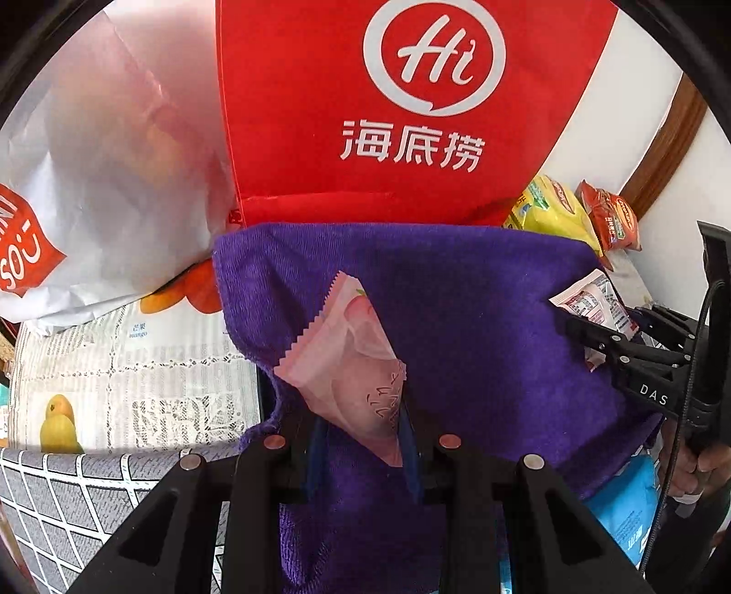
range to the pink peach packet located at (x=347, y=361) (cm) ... 10
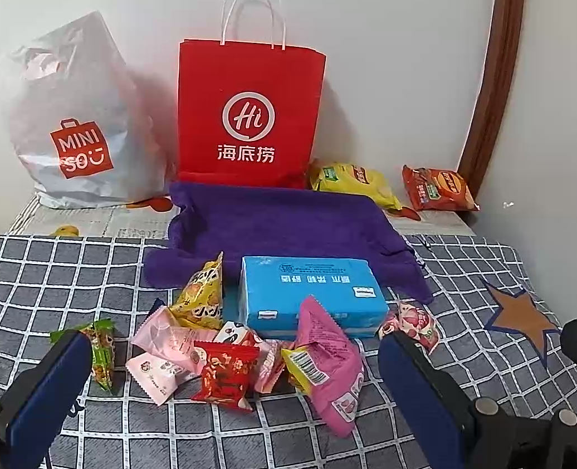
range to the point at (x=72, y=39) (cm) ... 33
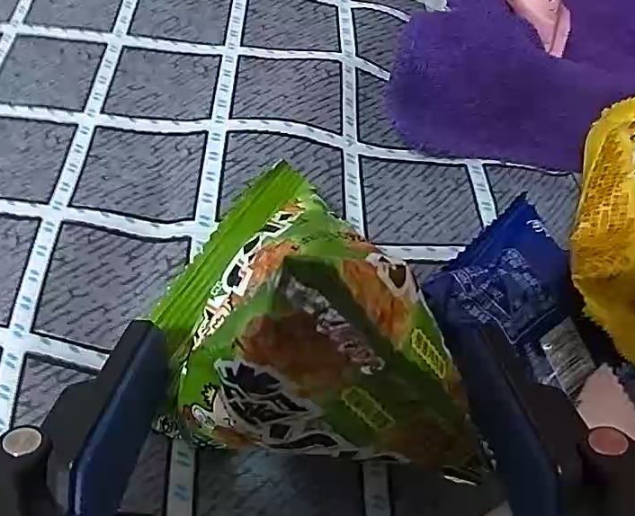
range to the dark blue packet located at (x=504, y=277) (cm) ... 13
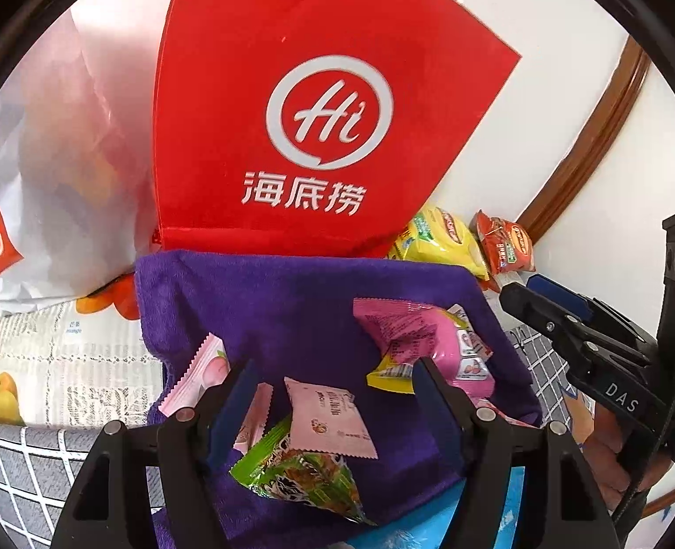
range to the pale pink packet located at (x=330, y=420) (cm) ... 14
